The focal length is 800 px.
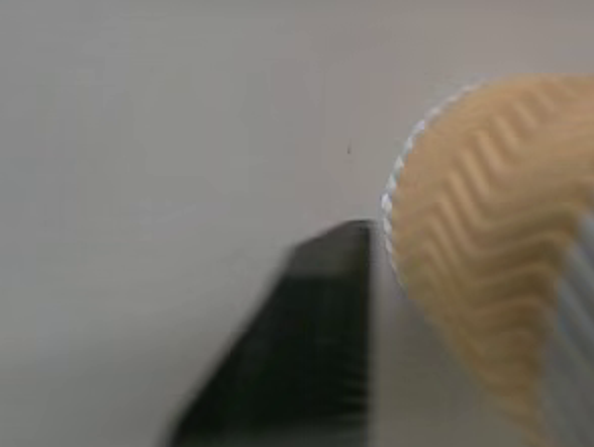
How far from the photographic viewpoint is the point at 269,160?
6.22 inches

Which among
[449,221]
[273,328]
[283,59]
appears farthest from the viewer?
[283,59]

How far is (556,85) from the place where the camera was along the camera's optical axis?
4.84 inches

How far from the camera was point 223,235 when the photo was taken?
0.523 feet

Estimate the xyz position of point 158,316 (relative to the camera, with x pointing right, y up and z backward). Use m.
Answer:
(-0.026, -0.018, -0.160)

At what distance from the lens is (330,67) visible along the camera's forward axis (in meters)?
0.157

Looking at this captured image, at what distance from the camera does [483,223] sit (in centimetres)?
10.8

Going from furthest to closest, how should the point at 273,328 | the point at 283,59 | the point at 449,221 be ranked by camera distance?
the point at 283,59 > the point at 449,221 > the point at 273,328

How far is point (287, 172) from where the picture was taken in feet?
0.524

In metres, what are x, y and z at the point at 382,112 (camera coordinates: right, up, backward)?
(0.018, 0.023, -0.162)

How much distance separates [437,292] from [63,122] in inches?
2.83

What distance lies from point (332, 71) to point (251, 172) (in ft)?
0.083

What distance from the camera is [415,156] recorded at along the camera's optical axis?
0.523ft

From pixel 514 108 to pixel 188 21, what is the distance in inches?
2.45

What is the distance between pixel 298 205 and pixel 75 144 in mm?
43

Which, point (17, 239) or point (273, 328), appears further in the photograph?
point (17, 239)

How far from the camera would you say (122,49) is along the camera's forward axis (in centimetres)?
14.5

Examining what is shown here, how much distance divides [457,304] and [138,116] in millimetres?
69

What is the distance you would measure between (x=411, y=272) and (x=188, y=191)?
0.045 metres

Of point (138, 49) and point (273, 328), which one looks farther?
point (138, 49)

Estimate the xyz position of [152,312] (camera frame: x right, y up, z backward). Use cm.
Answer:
(-2.7, -1.7, -15.9)

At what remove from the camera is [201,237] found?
0.158 meters
